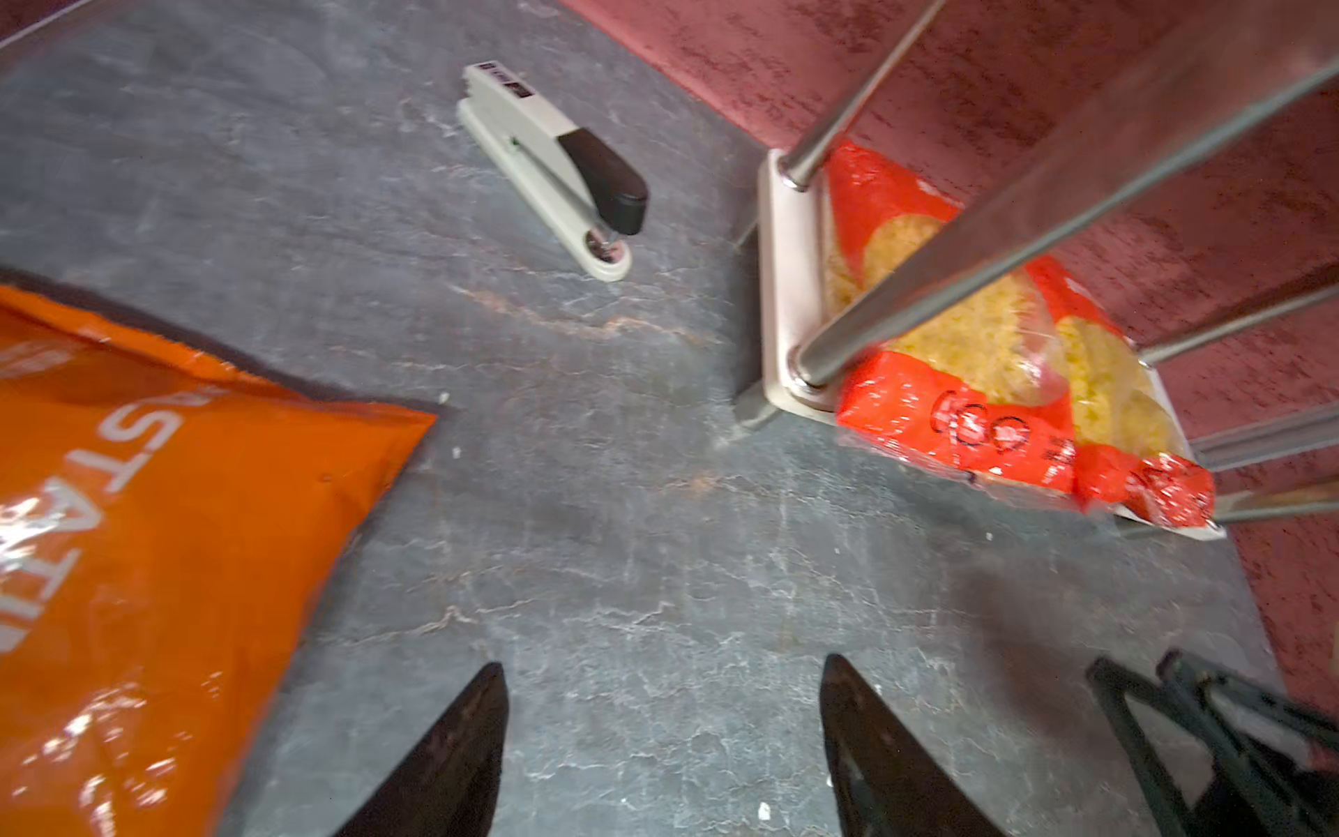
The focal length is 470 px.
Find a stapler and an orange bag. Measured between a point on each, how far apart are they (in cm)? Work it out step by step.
Stapler: pixel (579, 184), depth ~ 29.0 cm
Orange bag: pixel (188, 486), depth ~ 15.1 cm
Gap in the image plane ~ 18.4 cm
Depth gap = 29.0 - 15.1 = 13.9 cm
Straight-line distance = sqrt(gap in the image plane**2 + depth gap**2) = sqrt(18.4**2 + 13.9**2) = 23.1 cm
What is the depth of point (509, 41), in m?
0.373
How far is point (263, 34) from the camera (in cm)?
28.4
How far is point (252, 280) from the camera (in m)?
0.232
